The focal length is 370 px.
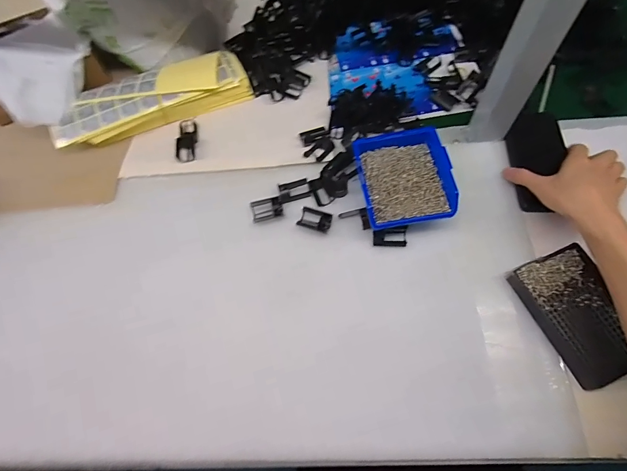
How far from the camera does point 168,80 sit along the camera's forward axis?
59.8 centimetres

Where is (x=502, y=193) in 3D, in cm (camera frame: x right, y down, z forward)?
(26.6, -5.9, 51.4)

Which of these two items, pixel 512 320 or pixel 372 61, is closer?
pixel 512 320

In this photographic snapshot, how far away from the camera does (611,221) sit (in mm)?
379

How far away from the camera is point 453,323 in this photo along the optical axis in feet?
1.442

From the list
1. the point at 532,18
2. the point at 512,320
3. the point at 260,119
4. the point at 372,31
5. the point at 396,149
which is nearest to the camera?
the point at 532,18

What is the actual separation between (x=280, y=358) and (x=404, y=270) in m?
0.188

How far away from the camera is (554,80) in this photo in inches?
24.03

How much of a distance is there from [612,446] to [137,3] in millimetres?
825

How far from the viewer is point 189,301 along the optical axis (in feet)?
1.624

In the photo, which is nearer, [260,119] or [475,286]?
[475,286]

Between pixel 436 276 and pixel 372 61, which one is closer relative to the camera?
pixel 436 276

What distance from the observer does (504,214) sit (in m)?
0.500

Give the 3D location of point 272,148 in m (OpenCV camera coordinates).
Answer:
(-0.065, -0.136, 0.569)

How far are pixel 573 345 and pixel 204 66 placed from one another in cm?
64.6

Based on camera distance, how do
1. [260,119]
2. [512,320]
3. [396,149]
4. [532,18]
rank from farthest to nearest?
[260,119]
[396,149]
[512,320]
[532,18]

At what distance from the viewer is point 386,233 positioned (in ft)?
1.579

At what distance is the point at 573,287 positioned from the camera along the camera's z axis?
434 millimetres

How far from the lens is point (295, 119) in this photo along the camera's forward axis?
1.937 ft

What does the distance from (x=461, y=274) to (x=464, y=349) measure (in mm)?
93

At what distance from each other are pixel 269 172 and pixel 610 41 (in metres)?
0.650

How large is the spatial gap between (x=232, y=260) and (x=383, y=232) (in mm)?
203

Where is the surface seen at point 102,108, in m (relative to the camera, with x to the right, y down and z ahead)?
(-0.344, -0.207, 0.594)
